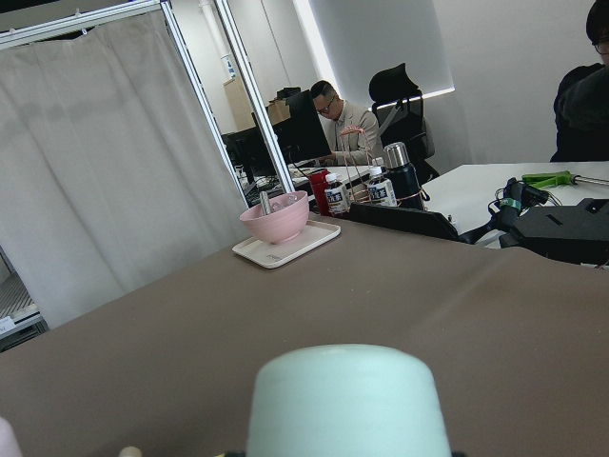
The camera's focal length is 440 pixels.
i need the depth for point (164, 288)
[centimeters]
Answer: 117.8 centimeters
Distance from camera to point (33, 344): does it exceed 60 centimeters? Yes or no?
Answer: yes
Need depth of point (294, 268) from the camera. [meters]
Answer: 0.978 meters
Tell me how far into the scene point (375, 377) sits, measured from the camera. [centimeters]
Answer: 11.3 centimeters
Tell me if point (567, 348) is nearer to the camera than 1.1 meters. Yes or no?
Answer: yes
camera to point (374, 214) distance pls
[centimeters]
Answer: 105.9 centimeters
